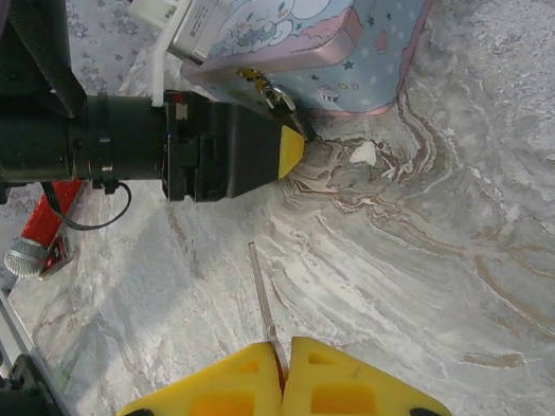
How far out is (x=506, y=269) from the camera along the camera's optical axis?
197 millimetres

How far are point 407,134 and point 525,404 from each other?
0.162 metres

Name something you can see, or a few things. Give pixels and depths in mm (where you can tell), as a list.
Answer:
- key (263,297)
- silvery glint (282,104): 303 mm
- pale blue cartoon tin (330,17): 241 mm

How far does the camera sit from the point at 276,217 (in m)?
0.313

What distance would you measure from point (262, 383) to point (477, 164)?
200 mm

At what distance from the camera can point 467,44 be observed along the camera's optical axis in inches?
10.41

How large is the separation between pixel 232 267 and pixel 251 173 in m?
0.092

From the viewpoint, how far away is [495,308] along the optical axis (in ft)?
0.632

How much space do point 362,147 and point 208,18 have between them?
0.429 ft

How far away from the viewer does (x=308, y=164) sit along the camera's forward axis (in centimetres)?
31.4

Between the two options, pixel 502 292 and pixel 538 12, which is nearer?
pixel 502 292

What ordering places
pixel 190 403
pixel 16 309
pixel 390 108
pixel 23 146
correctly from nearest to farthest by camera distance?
pixel 190 403 < pixel 23 146 < pixel 390 108 < pixel 16 309

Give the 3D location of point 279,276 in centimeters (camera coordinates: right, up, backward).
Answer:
(0.1, -4.8, -28.7)

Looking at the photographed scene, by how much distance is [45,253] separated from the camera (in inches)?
21.65

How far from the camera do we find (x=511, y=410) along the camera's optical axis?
173mm

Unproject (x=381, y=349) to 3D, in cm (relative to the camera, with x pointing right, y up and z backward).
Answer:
(5.6, -7.6, -22.0)

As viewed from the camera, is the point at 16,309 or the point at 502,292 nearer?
the point at 502,292

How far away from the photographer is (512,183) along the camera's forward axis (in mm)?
211
